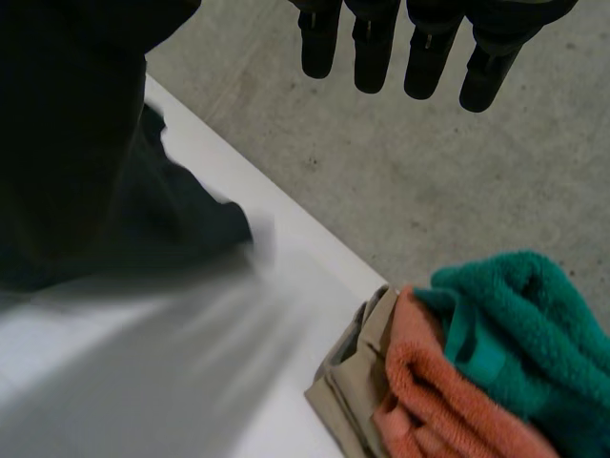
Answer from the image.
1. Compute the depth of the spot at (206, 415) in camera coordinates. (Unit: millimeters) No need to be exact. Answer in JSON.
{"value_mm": 205}
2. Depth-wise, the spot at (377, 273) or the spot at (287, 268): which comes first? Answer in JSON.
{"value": "spot at (287, 268)"}
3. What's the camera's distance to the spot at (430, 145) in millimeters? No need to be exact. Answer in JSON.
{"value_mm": 608}
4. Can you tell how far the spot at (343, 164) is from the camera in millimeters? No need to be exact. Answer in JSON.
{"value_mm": 649}
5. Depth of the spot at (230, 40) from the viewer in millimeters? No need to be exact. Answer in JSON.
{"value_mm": 660}
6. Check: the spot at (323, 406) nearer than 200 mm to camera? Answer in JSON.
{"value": false}
